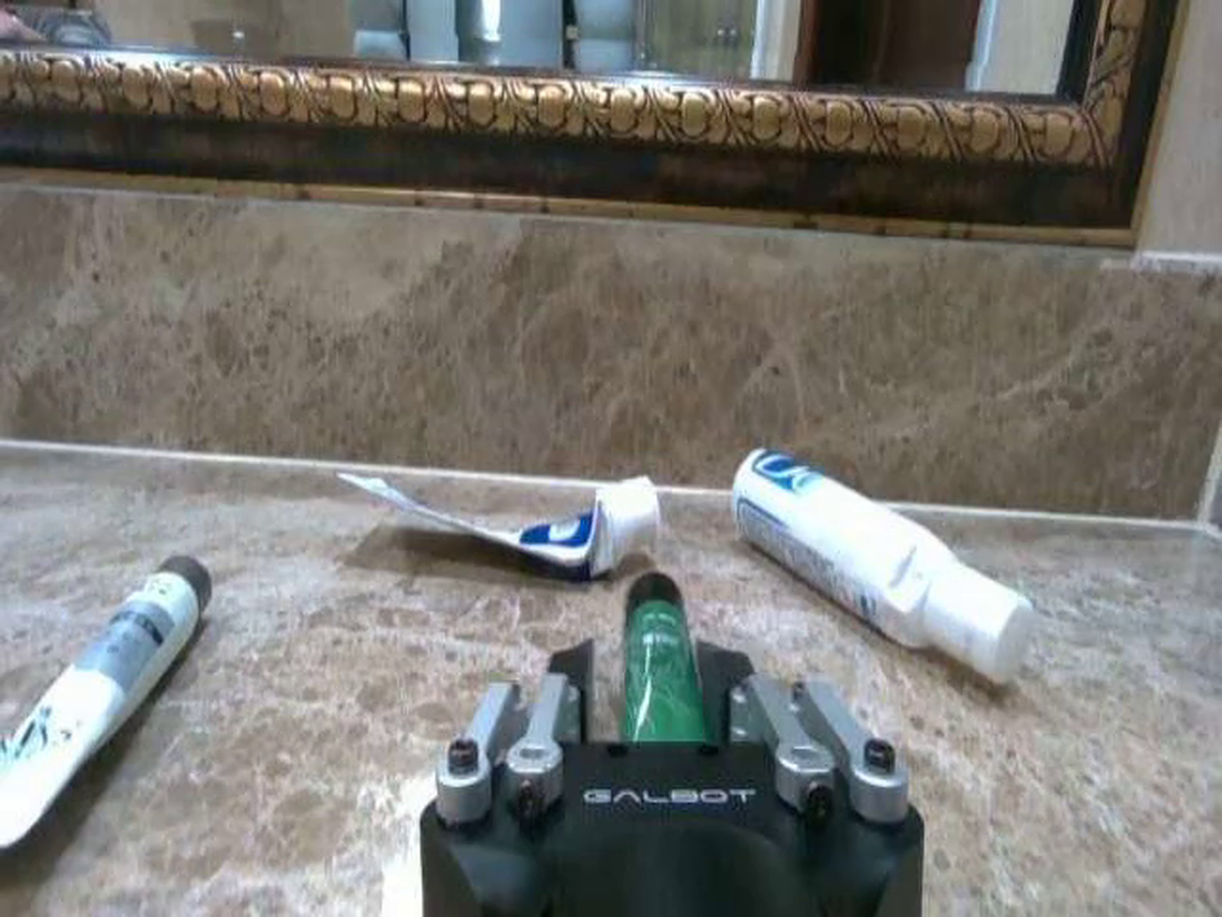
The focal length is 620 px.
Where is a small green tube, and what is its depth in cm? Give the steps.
Position in the image: (659, 673)
Edge pixels: (625, 658), (695, 658)
Apparent span = 695 − 625 = 70 px
Actual span ≈ 2.4 cm
Depth = focal length × actual span ÷ apparent span = 620 × 2.4 ÷ 70 = 21.3 cm
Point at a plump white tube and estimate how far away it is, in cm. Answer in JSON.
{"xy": [873, 562], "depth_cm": 25.5}
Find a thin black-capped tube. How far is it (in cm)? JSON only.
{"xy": [107, 669], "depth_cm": 18.9}
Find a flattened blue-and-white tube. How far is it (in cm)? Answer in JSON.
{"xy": [566, 537], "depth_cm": 29.8}
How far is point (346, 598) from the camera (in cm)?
27.2
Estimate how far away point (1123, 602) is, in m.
0.300
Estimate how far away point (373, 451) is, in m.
0.395
